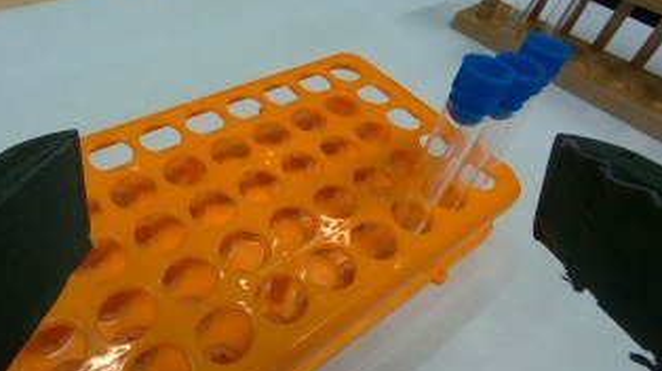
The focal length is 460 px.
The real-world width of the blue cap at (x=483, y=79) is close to 1.4 cm.
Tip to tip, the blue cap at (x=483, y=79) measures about 2.2 cm.
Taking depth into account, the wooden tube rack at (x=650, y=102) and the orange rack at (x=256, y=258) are 34.0 cm apart.
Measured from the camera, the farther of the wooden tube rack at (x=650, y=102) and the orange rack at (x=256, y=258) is the wooden tube rack.
